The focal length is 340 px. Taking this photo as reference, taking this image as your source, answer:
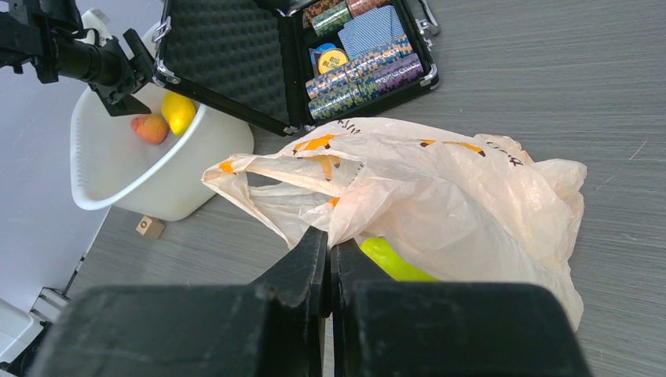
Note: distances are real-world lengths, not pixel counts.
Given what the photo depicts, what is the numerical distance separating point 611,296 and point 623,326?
2.6 centimetres

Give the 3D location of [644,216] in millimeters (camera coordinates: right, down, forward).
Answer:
(300, 26, 326)

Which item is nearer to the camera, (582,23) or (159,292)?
(159,292)

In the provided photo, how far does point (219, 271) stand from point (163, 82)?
0.286 metres

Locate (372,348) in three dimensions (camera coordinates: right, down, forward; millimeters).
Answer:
(3, 15, 31)

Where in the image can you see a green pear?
(389,260)

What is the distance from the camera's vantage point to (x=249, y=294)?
1.34 inches

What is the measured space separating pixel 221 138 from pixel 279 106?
10.2 cm

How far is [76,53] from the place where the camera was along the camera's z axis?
1.565ft

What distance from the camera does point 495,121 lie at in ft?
1.404

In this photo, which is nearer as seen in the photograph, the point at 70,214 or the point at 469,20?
the point at 469,20

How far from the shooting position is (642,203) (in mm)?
331

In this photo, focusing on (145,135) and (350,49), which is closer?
(350,49)

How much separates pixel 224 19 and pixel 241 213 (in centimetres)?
30.6

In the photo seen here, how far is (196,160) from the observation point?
1.625 feet

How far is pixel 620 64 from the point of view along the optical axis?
39.1 centimetres

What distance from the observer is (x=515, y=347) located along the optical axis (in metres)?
0.031

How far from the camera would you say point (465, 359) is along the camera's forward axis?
1.18 inches
